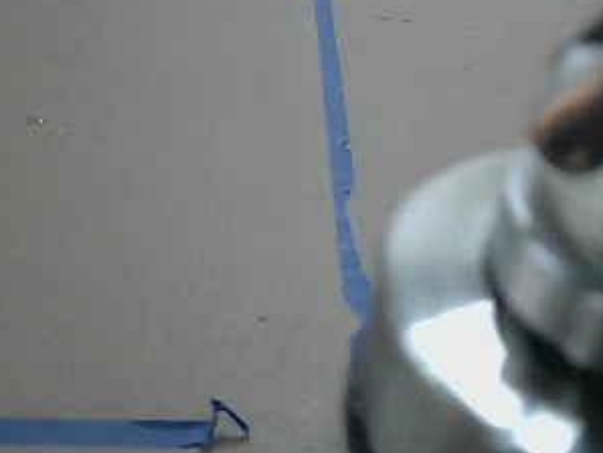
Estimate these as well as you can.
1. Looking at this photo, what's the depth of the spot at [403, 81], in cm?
Looks like 48.2 cm.
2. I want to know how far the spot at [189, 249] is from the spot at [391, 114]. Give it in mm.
It comes to 147 mm.
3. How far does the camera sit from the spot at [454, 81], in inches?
I'd estimate 19.2 in.
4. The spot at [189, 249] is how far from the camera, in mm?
Around 348 mm.
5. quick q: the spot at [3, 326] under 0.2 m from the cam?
no
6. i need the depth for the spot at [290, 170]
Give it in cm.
Looks like 40.0 cm.
